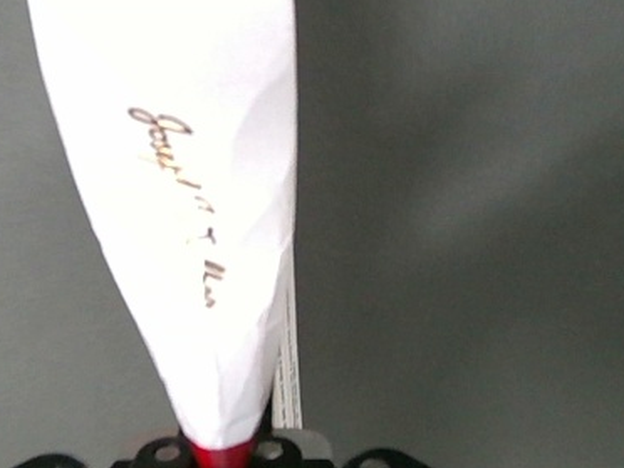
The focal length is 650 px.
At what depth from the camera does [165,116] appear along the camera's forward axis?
9.5cm

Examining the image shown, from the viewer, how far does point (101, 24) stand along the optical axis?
0.091 m

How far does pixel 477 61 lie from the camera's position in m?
0.203

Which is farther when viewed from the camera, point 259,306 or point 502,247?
point 502,247

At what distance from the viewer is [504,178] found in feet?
0.702

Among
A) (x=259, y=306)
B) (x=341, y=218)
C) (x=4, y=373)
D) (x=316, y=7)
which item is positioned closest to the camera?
(x=259, y=306)

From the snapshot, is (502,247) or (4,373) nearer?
(502,247)

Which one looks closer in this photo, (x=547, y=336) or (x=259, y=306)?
(x=259, y=306)

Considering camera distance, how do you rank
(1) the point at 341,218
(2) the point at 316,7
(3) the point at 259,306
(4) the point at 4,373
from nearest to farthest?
(3) the point at 259,306 < (2) the point at 316,7 < (1) the point at 341,218 < (4) the point at 4,373

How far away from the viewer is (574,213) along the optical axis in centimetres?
21.7

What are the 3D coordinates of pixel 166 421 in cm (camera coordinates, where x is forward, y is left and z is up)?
(24.8, 5.5, -7.0)

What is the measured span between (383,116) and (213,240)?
12.1 cm

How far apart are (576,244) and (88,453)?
195 mm

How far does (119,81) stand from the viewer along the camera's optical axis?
9.3cm

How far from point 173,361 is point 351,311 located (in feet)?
0.412

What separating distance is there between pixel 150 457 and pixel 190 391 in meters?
0.016

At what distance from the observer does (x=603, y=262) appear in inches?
8.71

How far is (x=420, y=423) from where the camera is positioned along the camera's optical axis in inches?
9.51

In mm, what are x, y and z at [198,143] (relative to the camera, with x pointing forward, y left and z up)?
(97, 17, 14)

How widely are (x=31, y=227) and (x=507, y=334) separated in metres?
0.171

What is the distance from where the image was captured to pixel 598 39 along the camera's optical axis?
0.655ft

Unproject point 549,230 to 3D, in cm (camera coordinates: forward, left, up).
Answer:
(21.9, -7.8, 0.1)

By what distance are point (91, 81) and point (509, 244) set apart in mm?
163
